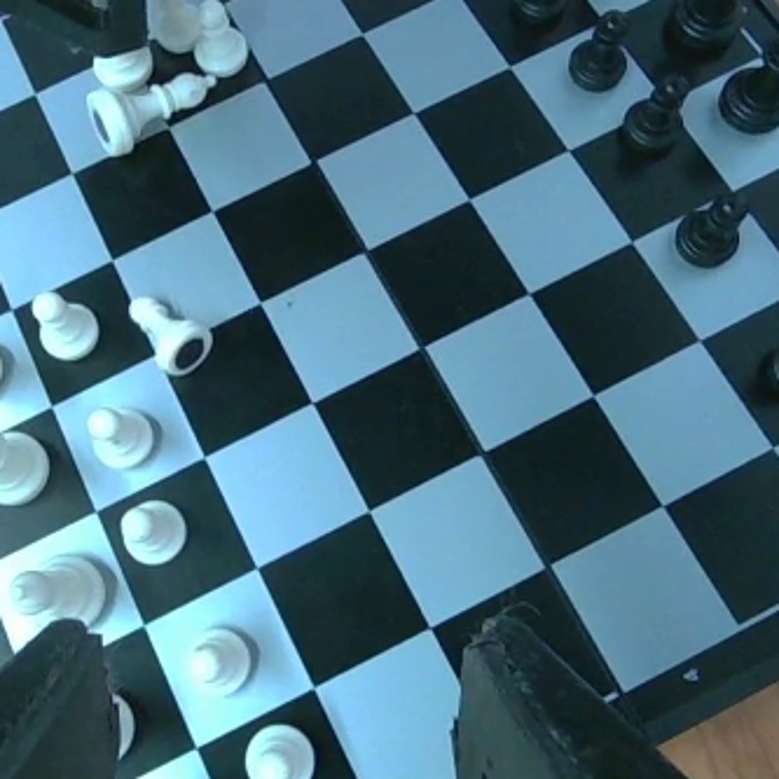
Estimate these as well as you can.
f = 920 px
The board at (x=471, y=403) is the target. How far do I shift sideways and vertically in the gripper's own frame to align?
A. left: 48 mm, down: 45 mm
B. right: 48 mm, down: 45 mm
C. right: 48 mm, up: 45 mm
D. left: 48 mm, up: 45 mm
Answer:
B. right: 48 mm, down: 45 mm
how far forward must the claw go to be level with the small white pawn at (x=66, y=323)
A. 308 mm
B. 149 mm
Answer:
B. 149 mm
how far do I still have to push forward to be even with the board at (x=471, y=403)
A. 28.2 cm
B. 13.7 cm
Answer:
B. 13.7 cm
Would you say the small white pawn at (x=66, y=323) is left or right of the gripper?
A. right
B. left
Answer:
B. left
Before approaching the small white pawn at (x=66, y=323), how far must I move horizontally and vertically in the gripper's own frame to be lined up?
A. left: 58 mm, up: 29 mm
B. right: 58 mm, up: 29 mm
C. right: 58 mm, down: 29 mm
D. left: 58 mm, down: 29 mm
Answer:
D. left: 58 mm, down: 29 mm
